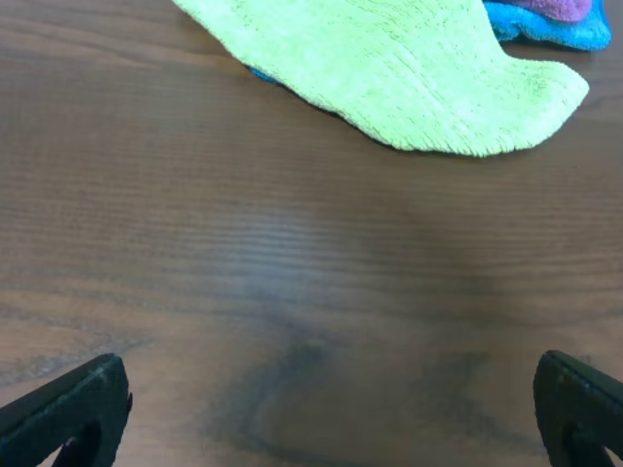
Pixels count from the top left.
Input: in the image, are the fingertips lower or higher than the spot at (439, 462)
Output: higher
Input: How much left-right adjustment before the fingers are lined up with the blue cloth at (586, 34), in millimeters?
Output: right by 212 millimeters
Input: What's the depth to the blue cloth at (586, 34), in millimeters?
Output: 342 millimeters
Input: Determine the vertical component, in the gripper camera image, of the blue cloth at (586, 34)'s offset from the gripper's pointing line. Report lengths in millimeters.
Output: up by 76 millimeters
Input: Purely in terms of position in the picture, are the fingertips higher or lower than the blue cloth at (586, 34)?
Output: lower
